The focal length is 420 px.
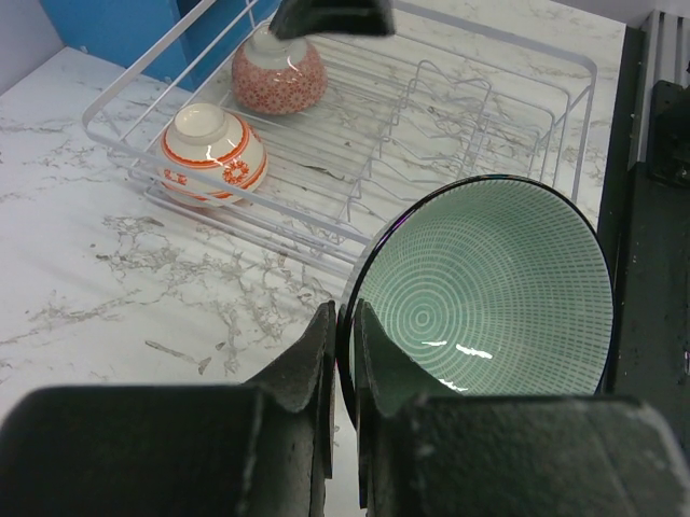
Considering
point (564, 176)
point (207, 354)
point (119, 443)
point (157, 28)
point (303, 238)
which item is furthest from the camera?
point (564, 176)

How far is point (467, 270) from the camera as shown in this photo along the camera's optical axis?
17.9 centimetres

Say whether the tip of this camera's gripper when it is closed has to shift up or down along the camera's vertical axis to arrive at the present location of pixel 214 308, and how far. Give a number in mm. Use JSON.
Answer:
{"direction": "down", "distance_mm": 26}

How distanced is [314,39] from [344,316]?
574 mm

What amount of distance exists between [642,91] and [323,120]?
46.8 cm

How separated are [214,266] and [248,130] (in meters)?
0.138

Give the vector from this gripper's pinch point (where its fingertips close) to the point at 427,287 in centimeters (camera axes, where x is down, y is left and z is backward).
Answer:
(-0.7, -3.4, -2.9)

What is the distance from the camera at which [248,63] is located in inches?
18.12

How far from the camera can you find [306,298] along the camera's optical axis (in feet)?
1.316

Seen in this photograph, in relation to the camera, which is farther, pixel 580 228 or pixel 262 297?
pixel 262 297

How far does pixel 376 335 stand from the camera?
0.360ft

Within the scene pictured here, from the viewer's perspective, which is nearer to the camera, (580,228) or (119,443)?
(119,443)

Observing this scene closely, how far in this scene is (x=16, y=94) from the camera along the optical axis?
1.643 ft

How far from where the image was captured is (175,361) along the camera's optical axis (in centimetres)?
36.3

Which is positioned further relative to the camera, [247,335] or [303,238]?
[303,238]

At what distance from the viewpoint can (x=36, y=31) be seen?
0.515m

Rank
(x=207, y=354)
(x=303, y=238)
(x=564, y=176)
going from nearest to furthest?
1. (x=207, y=354)
2. (x=303, y=238)
3. (x=564, y=176)

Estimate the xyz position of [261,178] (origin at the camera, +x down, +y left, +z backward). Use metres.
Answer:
(-0.083, 0.091, -0.431)

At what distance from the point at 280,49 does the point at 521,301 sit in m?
0.396

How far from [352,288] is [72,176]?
446 mm

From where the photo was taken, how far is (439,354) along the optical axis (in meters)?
0.182

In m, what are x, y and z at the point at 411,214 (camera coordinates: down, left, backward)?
(-0.015, -0.020, -0.140)

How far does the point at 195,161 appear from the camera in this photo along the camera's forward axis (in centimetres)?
38.6

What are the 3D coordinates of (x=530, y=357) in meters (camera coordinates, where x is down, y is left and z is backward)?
(0.041, -0.076, -0.177)

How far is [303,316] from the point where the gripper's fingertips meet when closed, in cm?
24.9

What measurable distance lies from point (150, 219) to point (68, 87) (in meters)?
0.236

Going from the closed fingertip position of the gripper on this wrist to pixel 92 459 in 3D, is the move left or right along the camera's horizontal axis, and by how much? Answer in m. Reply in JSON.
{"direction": "left", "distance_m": 0.017}
